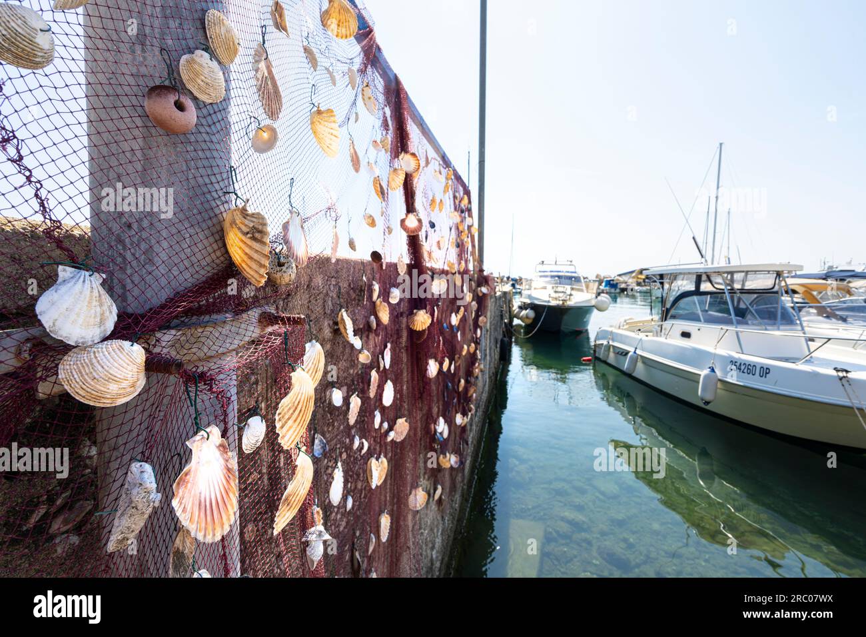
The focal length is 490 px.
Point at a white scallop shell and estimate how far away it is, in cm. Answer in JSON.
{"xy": [77, 308], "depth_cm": 48.2}
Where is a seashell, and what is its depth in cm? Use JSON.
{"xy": [207, 487], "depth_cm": 50.8}
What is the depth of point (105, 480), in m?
0.510
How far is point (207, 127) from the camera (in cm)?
52.7
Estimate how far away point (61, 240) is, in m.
0.494
